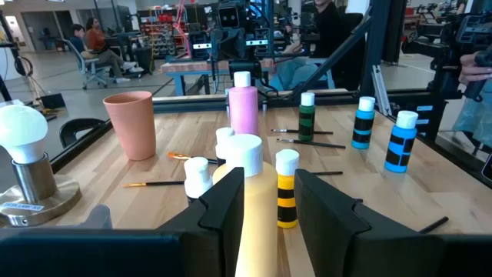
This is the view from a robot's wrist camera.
Prompt: left or right: which way does the tall pink bottle located at <243, 93> go to reach the orange cup?
A. right
B. left
Response: B. left

Prompt: To end up at the striped yellow-and-black small bottle located at <287, 156>, should the orange cup be nudged left or right?
A. left
B. right
Response: B. right

Prompt: Taking the orange cup as the reference point, is the yellow bottle located at <257, 258> to the right or to the left in the picture?
A. left
B. right
Response: B. right

Prompt: The yellow bottle located at <257, 258> doesn't move, so does the orange cup have to travel farther from the camera or closer to the camera to get to it?
A. farther
B. closer
Response: B. closer

Prompt: Looking at the tall pink bottle located at <243, 93>, would the yellow bottle located at <257, 258> have to come closer to the camera or go farther from it to end up there?
A. farther
B. closer
Response: A. farther

Prompt: When the striped yellow-and-black small bottle located at <287, 156> is the comparison point, does the yellow bottle located at <257, 258> sit farther from the camera or closer to it?
A. farther
B. closer
Response: B. closer

